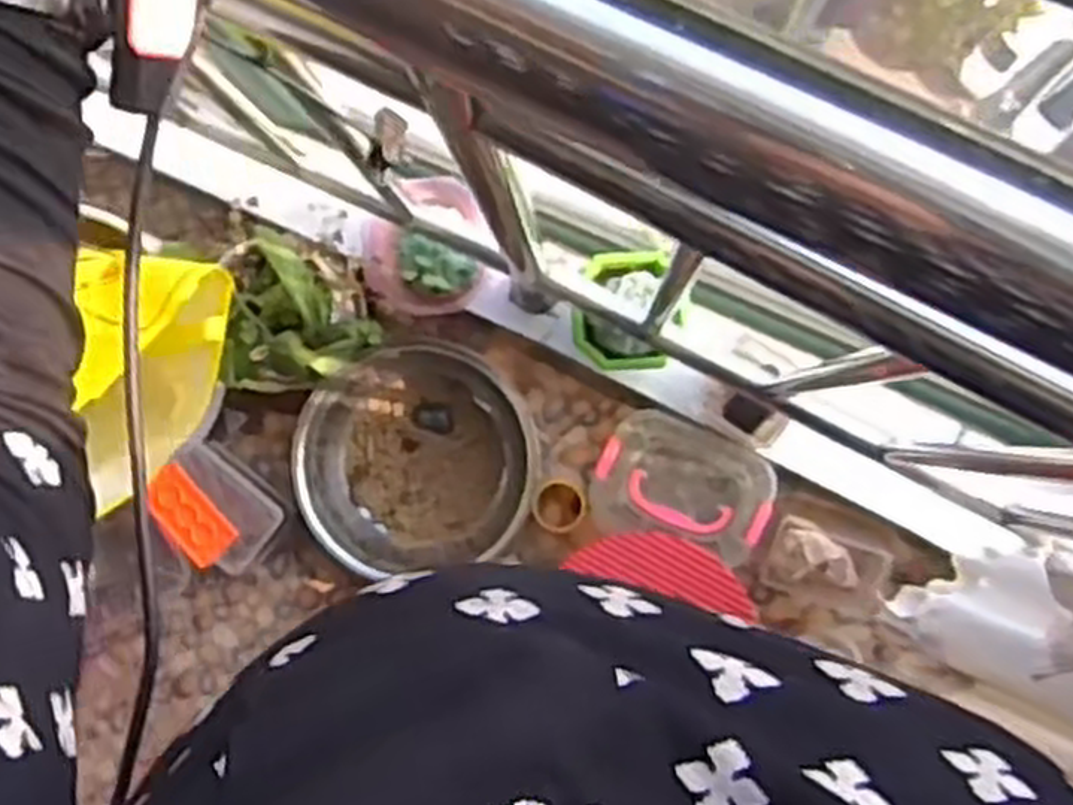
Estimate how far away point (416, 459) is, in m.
1.374
